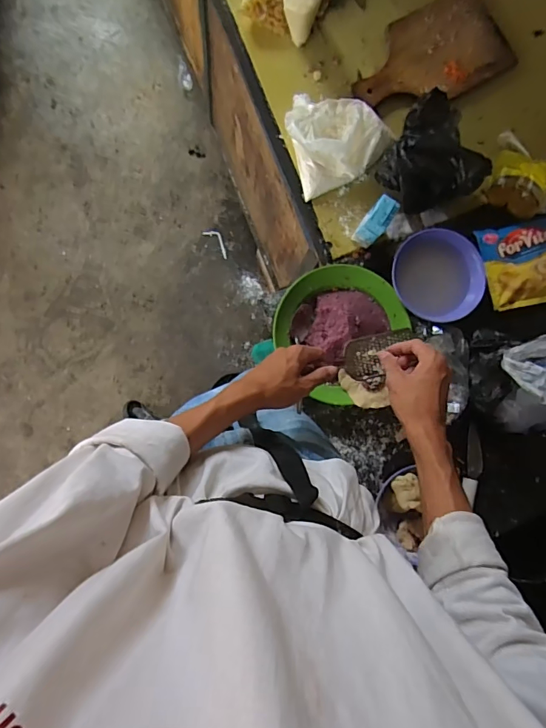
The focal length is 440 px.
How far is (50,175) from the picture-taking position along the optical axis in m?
1.39

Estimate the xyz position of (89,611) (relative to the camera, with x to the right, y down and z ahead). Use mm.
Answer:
(-101, 136, 245)

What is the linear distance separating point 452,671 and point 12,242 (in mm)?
1562

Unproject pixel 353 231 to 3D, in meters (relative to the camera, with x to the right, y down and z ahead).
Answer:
(0.135, -0.223, 0.745)

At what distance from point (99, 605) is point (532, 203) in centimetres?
79.8

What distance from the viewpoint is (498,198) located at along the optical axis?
0.74 meters

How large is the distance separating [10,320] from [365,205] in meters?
1.17

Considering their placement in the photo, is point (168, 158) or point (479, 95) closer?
point (479, 95)

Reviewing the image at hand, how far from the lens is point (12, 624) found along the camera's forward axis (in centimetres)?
25.4

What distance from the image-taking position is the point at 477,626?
0.38 metres

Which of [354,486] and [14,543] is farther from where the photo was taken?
[354,486]

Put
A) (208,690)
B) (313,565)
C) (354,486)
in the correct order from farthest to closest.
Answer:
(354,486), (313,565), (208,690)

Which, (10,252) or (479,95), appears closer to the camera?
(479,95)

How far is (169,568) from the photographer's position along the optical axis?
0.35m

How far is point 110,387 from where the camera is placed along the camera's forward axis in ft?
4.63

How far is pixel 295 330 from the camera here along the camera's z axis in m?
0.69

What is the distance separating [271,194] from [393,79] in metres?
0.32

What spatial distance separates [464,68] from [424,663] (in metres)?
0.90

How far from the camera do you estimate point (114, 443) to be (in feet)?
1.28

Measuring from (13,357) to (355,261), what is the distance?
45.13 inches

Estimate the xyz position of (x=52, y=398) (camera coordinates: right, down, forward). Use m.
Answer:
(-0.693, 0.110, 1.393)

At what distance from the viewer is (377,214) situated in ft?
2.19

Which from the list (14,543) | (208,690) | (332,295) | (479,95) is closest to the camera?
(208,690)
